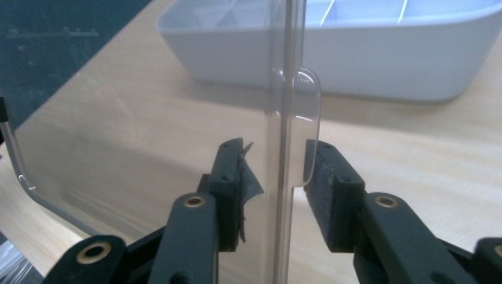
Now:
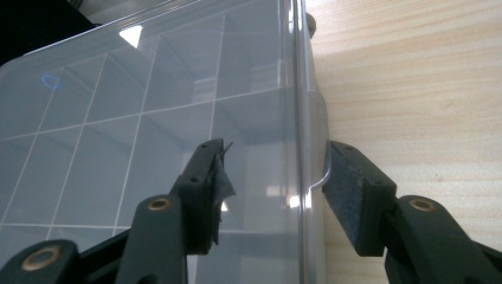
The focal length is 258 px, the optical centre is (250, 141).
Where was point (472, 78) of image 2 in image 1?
out of view
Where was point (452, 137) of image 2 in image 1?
out of view
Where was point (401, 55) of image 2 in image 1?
out of view
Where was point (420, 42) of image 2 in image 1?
out of view
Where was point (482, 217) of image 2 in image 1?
out of view
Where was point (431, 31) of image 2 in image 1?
out of view
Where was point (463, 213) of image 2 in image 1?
out of view
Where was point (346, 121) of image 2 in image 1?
out of view
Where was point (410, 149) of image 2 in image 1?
out of view
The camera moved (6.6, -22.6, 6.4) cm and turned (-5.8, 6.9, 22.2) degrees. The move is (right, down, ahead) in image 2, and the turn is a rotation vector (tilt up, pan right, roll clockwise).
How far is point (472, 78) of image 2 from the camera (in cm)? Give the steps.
Match in image 1: out of view, so can't triangulate
Estimated depth: about 16.2 cm
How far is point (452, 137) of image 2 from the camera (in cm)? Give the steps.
Match in image 1: out of view, so can't triangulate
Estimated depth: about 15.6 cm
